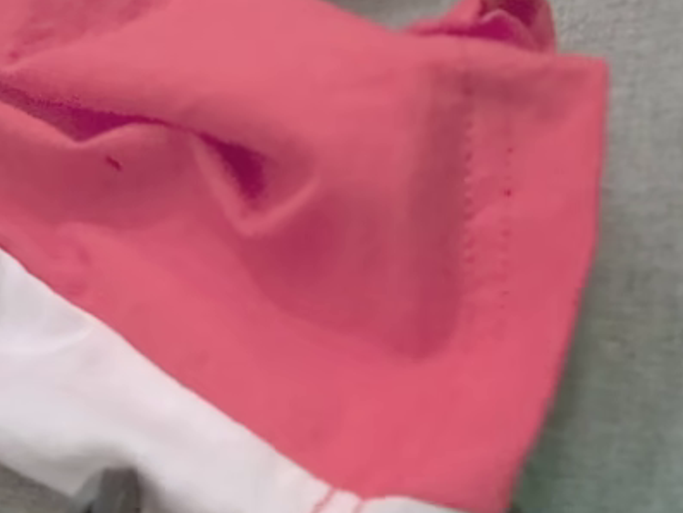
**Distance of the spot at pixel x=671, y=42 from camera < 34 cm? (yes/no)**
Yes.

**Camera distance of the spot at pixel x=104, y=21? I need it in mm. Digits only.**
190

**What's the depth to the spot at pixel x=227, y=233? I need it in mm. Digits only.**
138

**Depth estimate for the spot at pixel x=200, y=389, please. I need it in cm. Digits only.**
11.6

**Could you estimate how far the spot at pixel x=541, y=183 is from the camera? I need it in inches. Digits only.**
4.6

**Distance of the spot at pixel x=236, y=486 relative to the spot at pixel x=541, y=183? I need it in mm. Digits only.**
56

